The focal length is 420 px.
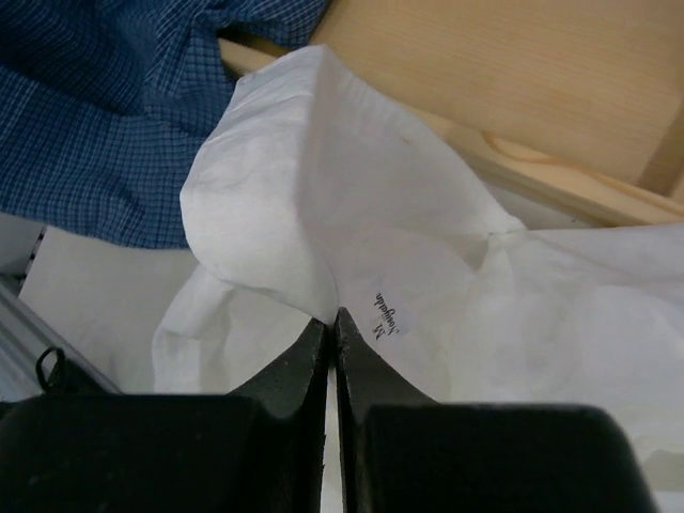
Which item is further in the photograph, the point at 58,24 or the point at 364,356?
the point at 58,24

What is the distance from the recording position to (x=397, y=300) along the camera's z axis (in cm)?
19.3

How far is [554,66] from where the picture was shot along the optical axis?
303 mm

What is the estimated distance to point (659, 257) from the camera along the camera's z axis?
0.24m

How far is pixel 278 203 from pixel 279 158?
0.02 metres

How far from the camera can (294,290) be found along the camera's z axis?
12.8 cm

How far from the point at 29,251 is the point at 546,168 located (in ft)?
2.19

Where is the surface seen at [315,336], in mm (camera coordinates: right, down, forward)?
(-7, 21, 117)

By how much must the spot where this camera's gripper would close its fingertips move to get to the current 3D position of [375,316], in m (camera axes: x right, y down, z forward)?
(0.018, 0.004, 0.029)

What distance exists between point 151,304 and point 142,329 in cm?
2.8

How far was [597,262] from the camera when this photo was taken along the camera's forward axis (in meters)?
0.26

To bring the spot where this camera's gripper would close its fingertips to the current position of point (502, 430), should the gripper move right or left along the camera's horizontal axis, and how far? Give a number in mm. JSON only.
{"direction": "right", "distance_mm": 16}

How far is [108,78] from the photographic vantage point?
46.5 centimetres

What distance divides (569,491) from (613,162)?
0.31 m

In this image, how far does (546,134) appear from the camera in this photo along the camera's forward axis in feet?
0.98

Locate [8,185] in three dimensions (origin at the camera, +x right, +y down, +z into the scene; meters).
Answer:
(-0.331, -0.074, 0.411)

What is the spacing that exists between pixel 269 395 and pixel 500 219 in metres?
0.23

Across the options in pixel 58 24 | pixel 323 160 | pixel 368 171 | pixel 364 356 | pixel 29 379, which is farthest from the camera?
pixel 29 379

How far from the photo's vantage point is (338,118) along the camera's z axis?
16.8cm

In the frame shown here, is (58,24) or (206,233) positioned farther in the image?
(58,24)

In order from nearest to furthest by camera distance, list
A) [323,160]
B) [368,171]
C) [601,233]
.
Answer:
[323,160] → [368,171] → [601,233]

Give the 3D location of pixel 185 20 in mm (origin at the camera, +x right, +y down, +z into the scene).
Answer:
(-138, -210, 364)

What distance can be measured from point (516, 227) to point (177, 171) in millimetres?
328

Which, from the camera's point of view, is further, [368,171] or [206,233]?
[368,171]

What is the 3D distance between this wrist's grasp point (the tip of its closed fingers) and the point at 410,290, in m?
0.07

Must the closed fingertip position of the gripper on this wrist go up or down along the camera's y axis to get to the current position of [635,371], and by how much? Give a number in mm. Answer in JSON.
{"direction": "down", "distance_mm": 42}

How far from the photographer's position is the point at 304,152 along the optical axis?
0.433 feet
